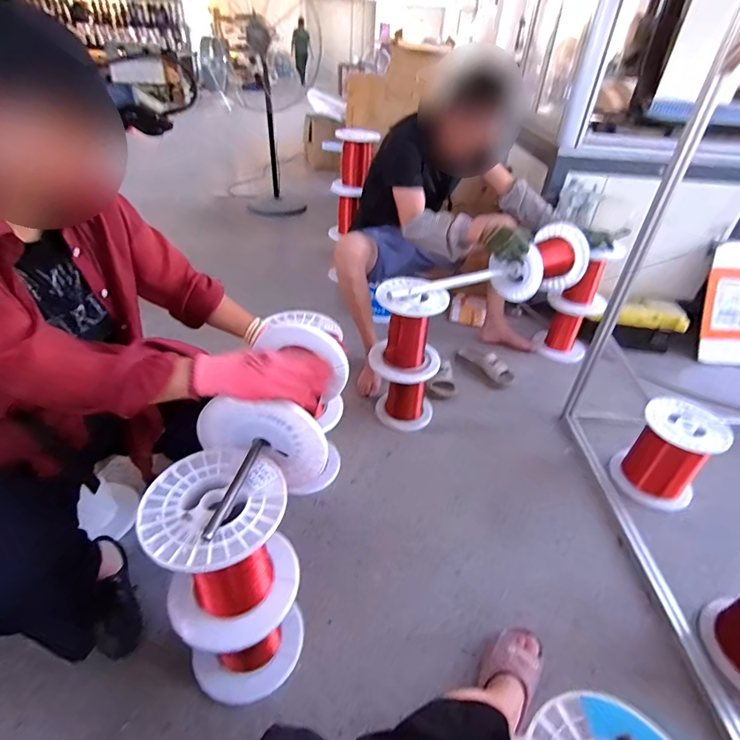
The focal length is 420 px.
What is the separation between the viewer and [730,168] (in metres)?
1.578

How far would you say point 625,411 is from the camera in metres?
1.306

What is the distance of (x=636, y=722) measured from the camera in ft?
1.388

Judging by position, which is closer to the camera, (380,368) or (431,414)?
(380,368)

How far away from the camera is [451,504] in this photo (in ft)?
3.729

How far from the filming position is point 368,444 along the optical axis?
1.270 m

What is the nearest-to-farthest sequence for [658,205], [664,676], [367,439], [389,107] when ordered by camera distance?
[664,676] → [658,205] → [367,439] → [389,107]

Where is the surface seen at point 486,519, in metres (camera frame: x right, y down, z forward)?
(0.306, 0.393, 1.106)

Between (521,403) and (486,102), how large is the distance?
1000 mm

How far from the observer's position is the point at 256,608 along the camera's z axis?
0.690m

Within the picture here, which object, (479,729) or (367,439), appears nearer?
(479,729)

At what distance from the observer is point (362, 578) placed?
97.5 cm

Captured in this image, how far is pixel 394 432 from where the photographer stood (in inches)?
51.67

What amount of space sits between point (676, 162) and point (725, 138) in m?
0.988

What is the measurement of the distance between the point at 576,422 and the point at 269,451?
1055 millimetres

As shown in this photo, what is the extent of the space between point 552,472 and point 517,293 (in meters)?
0.549

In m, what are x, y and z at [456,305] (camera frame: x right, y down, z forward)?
(0.391, -0.291, 1.890)

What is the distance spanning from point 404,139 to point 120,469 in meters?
1.370

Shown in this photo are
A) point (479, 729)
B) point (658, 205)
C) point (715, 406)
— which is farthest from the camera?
point (715, 406)

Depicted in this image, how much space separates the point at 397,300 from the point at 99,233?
0.657 metres

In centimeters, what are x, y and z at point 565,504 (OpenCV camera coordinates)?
(53.0, 36.4, 113.9)

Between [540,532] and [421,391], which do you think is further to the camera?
[421,391]

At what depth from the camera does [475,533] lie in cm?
107.3
